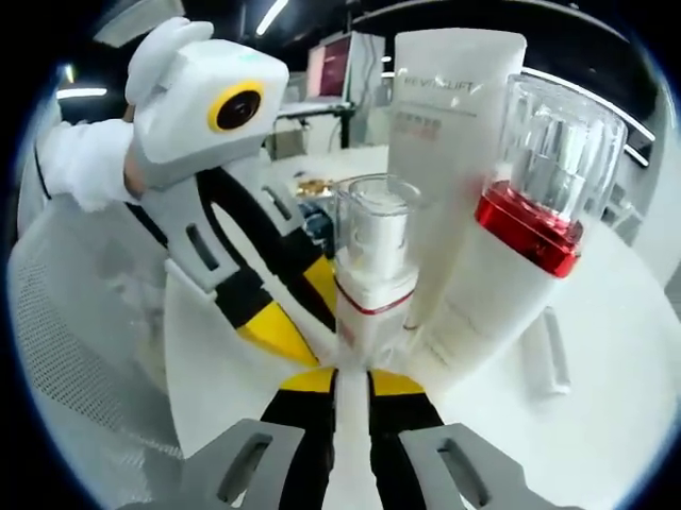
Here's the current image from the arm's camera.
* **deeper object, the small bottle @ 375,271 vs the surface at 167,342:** surface at 167,342
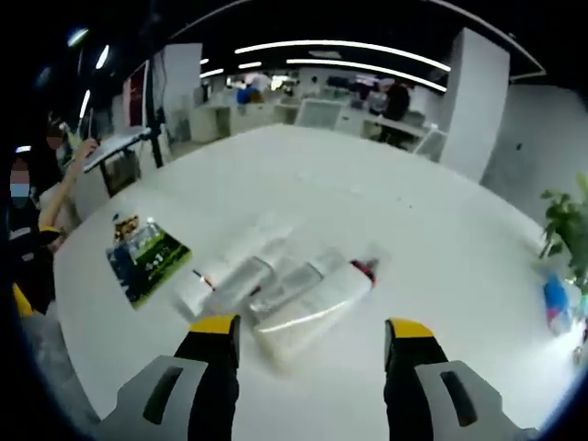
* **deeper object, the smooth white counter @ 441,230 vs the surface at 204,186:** surface at 204,186
